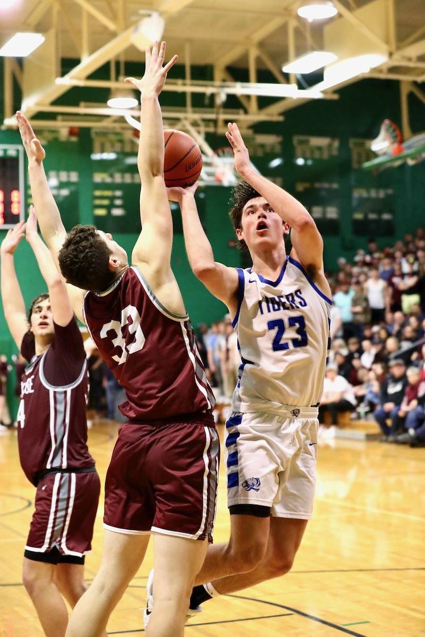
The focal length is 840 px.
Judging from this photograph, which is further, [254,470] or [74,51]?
[74,51]

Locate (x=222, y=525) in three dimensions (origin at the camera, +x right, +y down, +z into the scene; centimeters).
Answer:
(9, 184, 752)

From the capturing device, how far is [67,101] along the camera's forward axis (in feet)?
68.5

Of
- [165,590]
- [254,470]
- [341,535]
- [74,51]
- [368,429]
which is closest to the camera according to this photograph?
[165,590]

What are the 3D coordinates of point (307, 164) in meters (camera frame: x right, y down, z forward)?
(2.53, -4.08, 22.41)

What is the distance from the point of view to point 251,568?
3.67 meters

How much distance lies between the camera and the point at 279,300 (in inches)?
146

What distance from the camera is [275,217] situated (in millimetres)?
3910

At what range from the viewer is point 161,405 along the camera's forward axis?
3.00m

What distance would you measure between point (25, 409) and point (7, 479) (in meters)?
7.03

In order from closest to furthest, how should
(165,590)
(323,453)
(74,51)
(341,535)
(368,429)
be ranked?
(165,590) → (341,535) → (323,453) → (368,429) → (74,51)

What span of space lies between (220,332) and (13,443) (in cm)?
567

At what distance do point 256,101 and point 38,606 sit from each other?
684 inches

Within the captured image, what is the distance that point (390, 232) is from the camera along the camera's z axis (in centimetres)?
2317

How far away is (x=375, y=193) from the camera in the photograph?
23.0 m

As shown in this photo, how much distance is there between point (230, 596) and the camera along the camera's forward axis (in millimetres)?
5277

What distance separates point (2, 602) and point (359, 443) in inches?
376

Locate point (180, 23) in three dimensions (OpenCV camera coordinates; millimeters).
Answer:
(-672, -6271, 17953)

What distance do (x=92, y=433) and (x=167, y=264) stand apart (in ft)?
45.9

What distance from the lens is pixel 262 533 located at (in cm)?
362

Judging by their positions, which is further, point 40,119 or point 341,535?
point 40,119

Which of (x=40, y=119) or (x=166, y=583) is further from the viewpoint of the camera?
(x=40, y=119)

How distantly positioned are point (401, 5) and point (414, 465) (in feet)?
33.6
